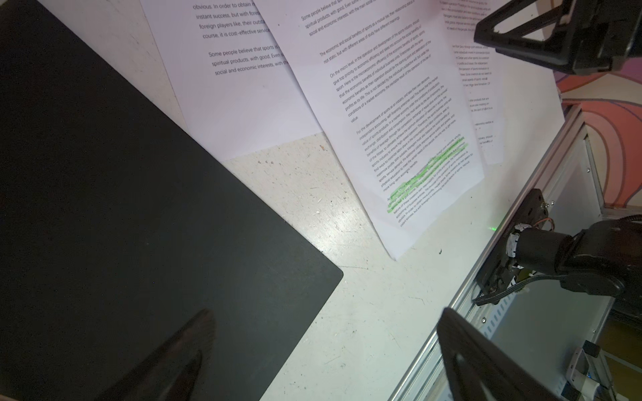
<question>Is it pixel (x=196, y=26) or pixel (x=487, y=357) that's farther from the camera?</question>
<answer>Pixel (x=196, y=26)</answer>
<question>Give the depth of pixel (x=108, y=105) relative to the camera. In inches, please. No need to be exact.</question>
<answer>About 6 inches</answer>
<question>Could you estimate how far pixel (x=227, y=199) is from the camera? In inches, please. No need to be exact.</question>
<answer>About 8 inches</answer>
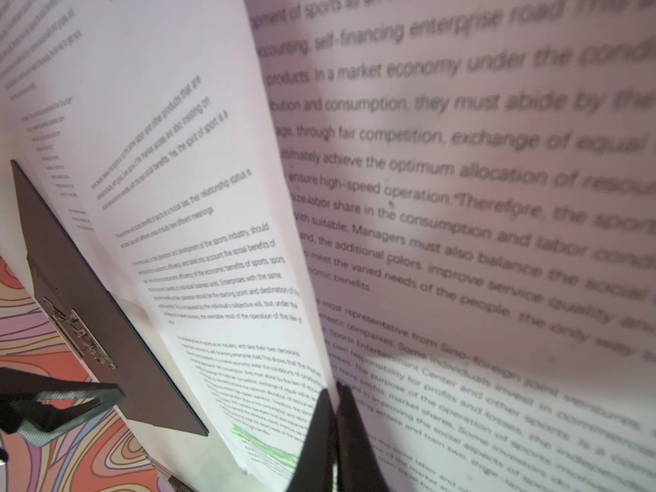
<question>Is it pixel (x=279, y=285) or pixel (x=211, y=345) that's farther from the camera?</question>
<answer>Pixel (x=211, y=345)</answer>
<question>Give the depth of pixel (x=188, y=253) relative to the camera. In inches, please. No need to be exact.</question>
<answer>About 5 inches</answer>
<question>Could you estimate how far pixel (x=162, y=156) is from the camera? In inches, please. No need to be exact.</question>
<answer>About 4 inches</answer>
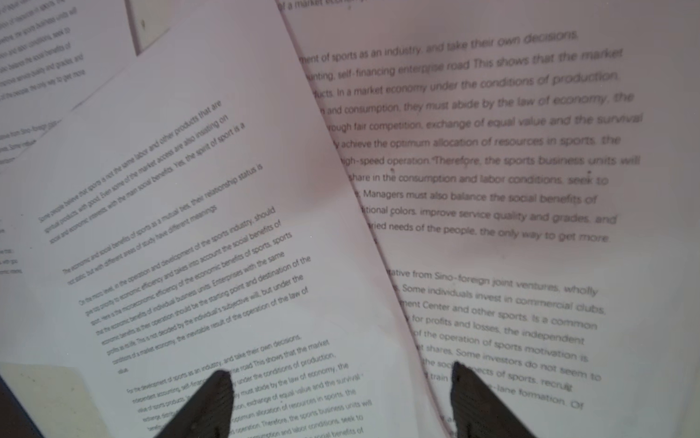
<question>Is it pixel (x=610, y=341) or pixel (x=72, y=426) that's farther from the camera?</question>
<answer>Pixel (x=72, y=426)</answer>
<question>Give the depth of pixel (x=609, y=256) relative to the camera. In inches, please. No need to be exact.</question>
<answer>About 5 inches</answer>
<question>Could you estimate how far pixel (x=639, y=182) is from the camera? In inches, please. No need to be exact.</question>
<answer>About 4 inches</answer>
